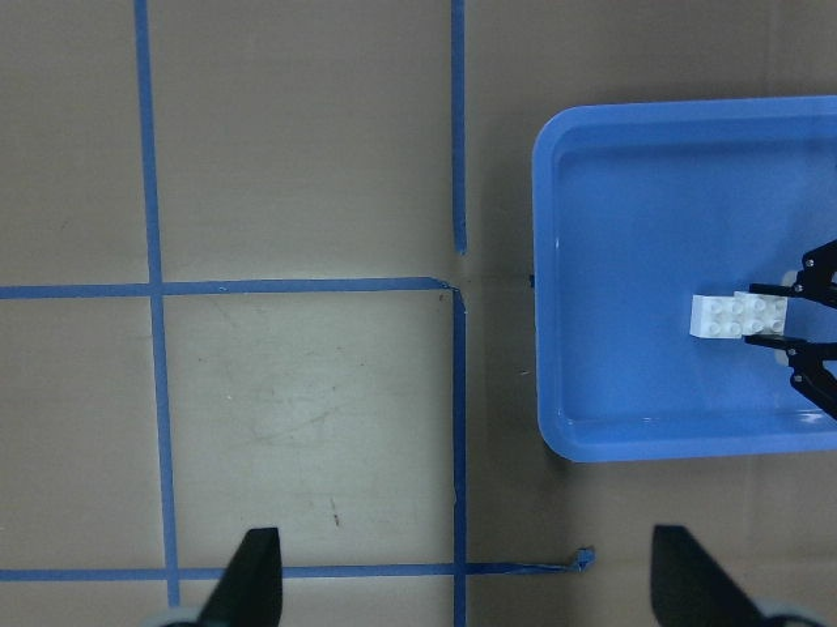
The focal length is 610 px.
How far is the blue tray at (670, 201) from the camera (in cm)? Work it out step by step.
Actual span ≈ 26.3 cm
Opposite edges: (684, 102), (691, 456)
Apparent span = √((691 − 684)² + (456 − 102)²) = 354 px
Depth = focal length × actual span / apparent span = 610 × 26.3 / 354 = 45.3 cm
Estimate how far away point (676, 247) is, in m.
0.477
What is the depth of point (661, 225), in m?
0.475
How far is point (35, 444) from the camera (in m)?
0.494
